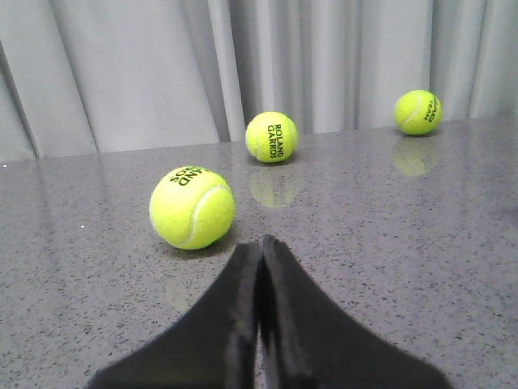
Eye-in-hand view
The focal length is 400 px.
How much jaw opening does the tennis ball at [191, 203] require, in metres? 0.068 m.
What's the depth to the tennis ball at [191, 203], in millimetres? 301 mm.
